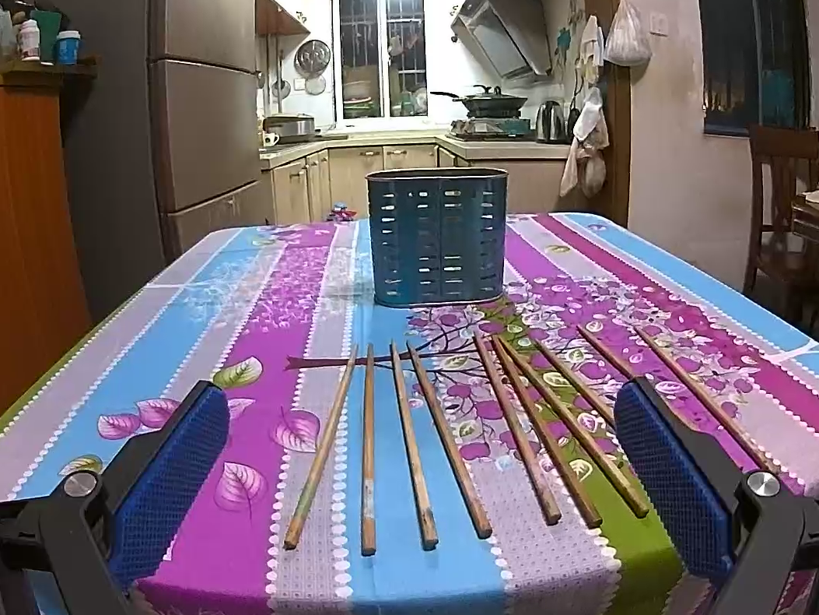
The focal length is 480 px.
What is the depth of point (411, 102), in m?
3.802
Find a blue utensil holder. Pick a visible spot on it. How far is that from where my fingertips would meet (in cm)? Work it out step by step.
Where the fingertips would meet: pixel (418, 367), depth ≈ 13.1 cm
Blue utensil holder: pixel (435, 223), depth ≈ 49.3 cm
Forward = object depth - fingertip depth = 49.3 - 13.1 = 36.2 cm
Right of the fingertips ≈ 1.7 cm
Down from the fingertips ≈ -5.5 cm
Total distance = √(forward² + right² + down²) = √(36.2² + 1.7² + (-5.5)²) = 36.7 cm
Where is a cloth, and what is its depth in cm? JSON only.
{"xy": [530, 613], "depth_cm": 18.0}
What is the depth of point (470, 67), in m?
3.557
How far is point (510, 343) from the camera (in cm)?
42.8
